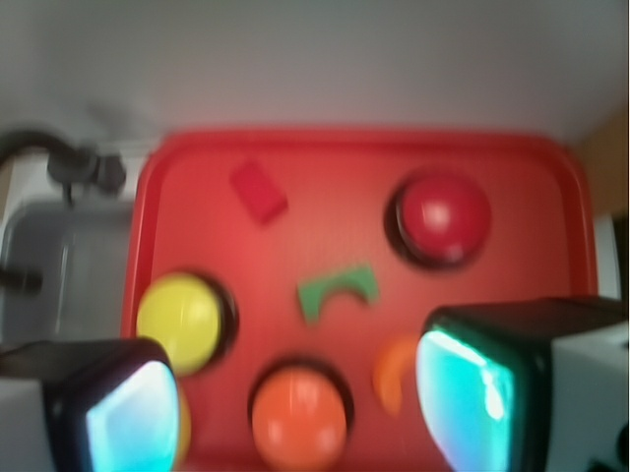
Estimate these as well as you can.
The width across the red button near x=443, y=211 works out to 7.5 cm.
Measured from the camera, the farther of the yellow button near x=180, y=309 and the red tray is the red tray.
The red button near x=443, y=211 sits 26.2 cm from the camera.
